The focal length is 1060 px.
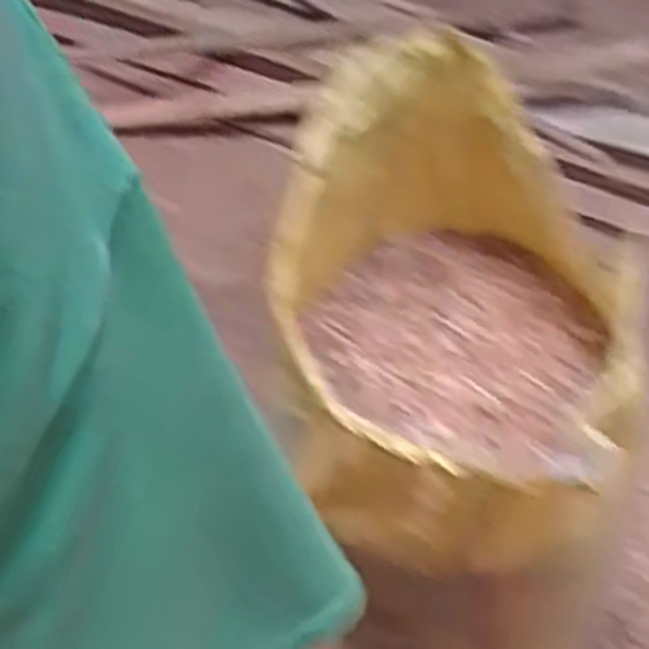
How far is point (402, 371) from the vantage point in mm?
933

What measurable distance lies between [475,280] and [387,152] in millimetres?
163

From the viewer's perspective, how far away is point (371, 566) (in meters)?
0.905

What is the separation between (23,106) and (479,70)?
735 millimetres

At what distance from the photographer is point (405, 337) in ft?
3.161

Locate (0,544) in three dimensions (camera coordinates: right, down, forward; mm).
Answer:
(-69, 47, 231)

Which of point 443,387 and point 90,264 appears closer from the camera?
point 90,264

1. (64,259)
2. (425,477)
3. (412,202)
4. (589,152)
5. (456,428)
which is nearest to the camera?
(64,259)

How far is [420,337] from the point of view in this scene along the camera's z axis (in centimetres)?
96.3

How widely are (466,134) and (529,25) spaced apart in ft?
3.575

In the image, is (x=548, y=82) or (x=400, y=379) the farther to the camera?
(x=548, y=82)

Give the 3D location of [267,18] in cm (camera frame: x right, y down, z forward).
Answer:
(-10.4, -56.2, 197.2)

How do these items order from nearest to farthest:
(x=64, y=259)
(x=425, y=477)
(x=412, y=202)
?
1. (x=64, y=259)
2. (x=425, y=477)
3. (x=412, y=202)

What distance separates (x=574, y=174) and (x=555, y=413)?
953 mm

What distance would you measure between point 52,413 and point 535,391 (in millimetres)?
733

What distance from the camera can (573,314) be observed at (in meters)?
0.984

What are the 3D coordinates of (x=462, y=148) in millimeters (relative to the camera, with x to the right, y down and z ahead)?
(122, -154, 932)

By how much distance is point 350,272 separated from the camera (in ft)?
3.368

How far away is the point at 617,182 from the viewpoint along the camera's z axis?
1.751m

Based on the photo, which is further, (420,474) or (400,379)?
(400,379)

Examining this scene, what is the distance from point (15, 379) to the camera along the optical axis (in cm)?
20.5

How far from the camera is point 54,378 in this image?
8.44 inches

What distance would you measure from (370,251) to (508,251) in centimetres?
13.4
